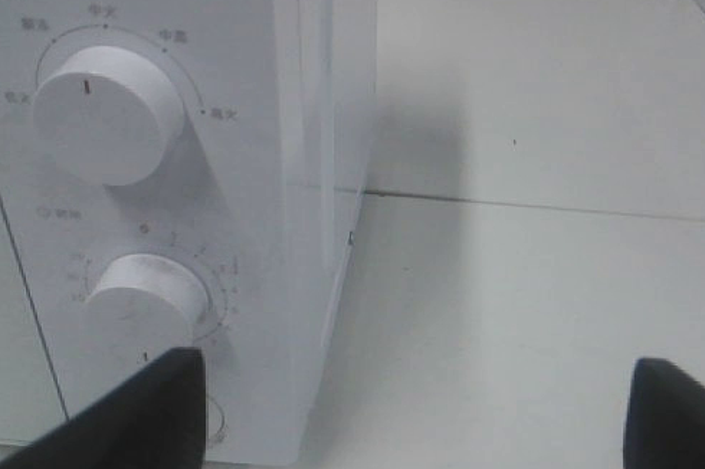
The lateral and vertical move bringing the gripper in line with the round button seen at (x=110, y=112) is 0.084 metres to the left and 0.028 metres up.
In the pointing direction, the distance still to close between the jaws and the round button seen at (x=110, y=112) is 0.095 metres.
